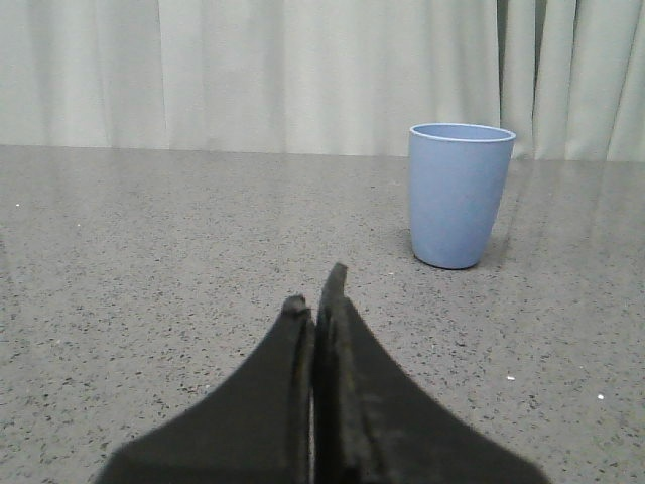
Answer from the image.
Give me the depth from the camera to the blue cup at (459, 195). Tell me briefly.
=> Around 14.3 in.
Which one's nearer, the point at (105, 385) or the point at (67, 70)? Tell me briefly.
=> The point at (105, 385) is closer to the camera.
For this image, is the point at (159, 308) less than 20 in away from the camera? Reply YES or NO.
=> YES
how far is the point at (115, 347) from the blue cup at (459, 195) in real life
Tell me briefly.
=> Approximately 9.8 in.
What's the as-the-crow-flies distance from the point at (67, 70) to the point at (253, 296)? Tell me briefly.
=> It's about 22.8 in.
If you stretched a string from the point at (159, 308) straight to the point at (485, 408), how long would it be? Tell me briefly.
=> Just about 8.2 in.
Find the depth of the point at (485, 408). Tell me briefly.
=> Roughly 9.6 in from the viewpoint.
